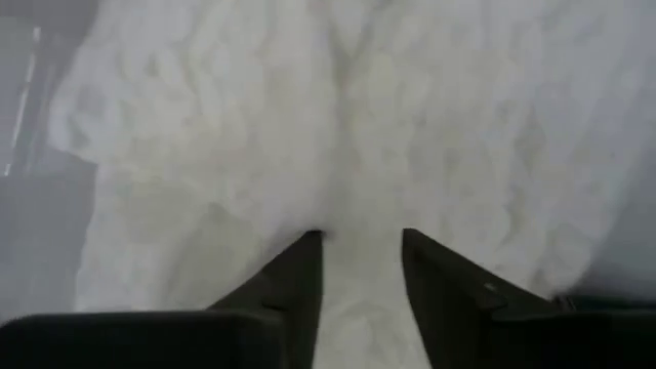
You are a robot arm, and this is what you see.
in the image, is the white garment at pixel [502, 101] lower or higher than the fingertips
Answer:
higher
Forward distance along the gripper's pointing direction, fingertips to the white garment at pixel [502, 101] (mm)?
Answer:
about 50 millimetres
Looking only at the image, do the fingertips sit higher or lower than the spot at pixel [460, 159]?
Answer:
lower
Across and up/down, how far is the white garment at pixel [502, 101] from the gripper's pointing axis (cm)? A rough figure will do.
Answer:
6 centimetres right, 4 centimetres up
